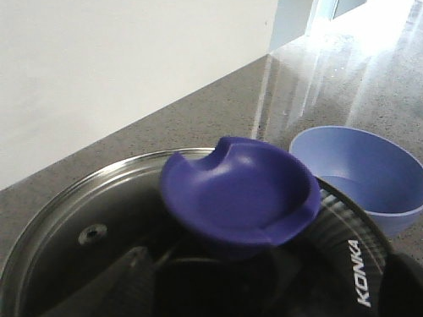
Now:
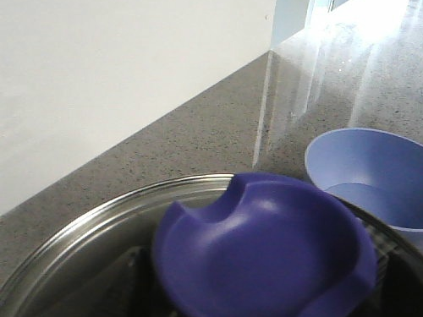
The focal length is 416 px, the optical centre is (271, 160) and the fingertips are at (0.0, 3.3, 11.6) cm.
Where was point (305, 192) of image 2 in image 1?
[275, 153]
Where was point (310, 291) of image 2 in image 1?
[271, 217]
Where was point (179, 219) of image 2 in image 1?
[179, 163]
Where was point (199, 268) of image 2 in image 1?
[192, 197]
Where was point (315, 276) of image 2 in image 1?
[276, 208]
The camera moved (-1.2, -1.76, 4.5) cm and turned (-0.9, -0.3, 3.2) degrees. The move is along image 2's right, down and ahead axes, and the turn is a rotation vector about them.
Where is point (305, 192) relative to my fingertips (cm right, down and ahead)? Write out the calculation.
In image 1: (275, 153)
Lens distortion: small
Without the rotation = (275, 153) rotated by (0.9, 0.3, -3.2) degrees = (277, 146)
Parallax in y = 146 - 192 = -46 px
Pixels from centre = 146 - 160 = -14 px
Depth = (focal length × move down - pixels from centre × move ahead) / parallax = (416 × (-1.76) - (-14) × 4.5) / (-46) = (-732.16 - (-63)) / (-46) = -669.16 / (-46) = 14.5 cm
Right of the camera = (x - centre x) × depth / focal length = (305 - 271) × 14.5 / 416 = 1.2 cm
Down from the camera = (y - centre y) × depth / focal length = (192 - 160) × 14.5 / 416 = 1.1 cm
Offset = (right, down, depth) - fingertips = (1.2, 1.1, 14.5) - (0.0, 3.3, 11.6) = (1.2, -2.2, 2.9) cm
Is that point where the fingertips would close? no
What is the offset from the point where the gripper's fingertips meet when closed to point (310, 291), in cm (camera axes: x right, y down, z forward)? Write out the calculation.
In image 1: (271, 217)
Lens distortion: small
Without the rotation = (271, 217) rotated by (0.9, 0.3, -3.2) degrees = (276, 210)
Parallax in y = 210 - 291 = -81 px
Pixels from centre = 210 - 160 = 50 px
Depth = (focal length × move down - pixels from centre × move ahead) / parallax = (416 × (-1.76) - 50 × 4.5) / (-81) = (-732.16 - 225) / (-81) = -957.16 / (-81) = 11.8 cm
Right of the camera = (x - centre x) × depth / focal length = (310 - 271) × 11.8 / 416 = 1.1 cm
Down from the camera = (y - centre y) × depth / focal length = (291 - 160) × 11.8 / 416 = 3.7 cm
Offset = (right, down, depth) - fingertips = (1.1, 3.7, 11.8) - (0.0, 3.3, 11.6) = (1.1, 0.4, 0.2) cm
Is that point where the fingertips would close? yes
